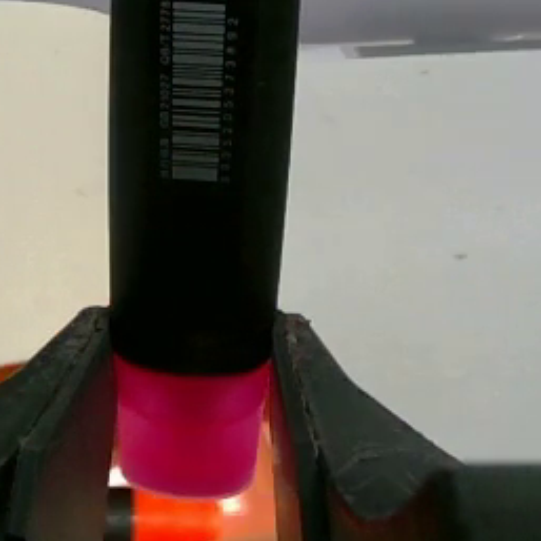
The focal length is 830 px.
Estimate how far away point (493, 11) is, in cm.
83.3
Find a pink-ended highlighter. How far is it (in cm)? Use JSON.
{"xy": [205, 13], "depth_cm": 10.4}
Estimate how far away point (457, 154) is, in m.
0.73
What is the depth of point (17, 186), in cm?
28.9
